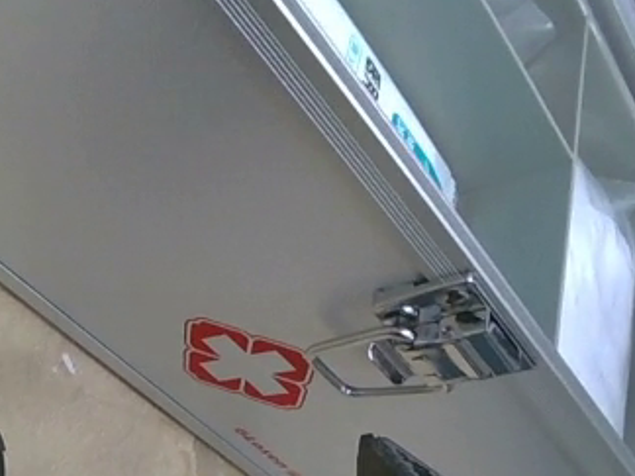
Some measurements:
Depth reading at the surface at (269, 290), in mm?
about 165 mm

Depth reading at the surface at (447, 257), in mm?
about 143 mm

Depth reading at the surface at (543, 6), in mm?
about 258 mm

